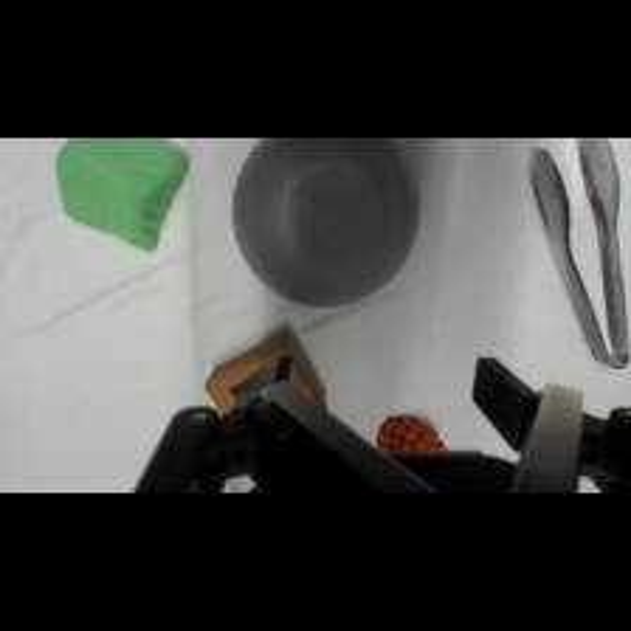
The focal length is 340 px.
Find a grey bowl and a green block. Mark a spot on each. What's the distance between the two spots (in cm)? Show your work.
Grey bowl: at (322, 221), depth ≈ 26.4 cm
Green block: at (125, 190), depth ≈ 27.5 cm
Difference across the image ≈ 16.1 cm
Depth difference = 27.5 - 26.4 = 1.1 cm
Distance = sqrt(difference across the image^2 + depth difference^2) = sqrt(16.1^2 + 1.1^2) = 16.1 cm
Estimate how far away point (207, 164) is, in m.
0.313
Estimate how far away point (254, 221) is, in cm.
27.1
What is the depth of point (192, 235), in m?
0.328
